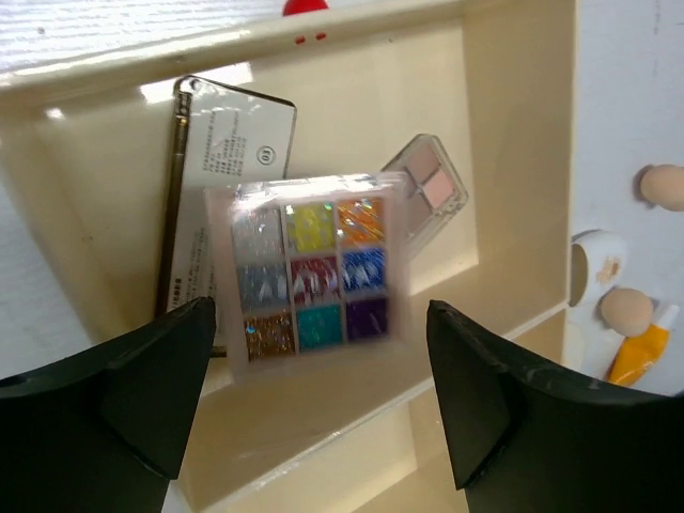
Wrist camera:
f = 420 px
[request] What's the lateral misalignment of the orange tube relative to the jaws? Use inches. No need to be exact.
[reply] 13in to the right
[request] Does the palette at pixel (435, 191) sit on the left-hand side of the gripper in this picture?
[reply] no
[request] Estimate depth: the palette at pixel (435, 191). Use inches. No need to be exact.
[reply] 10in
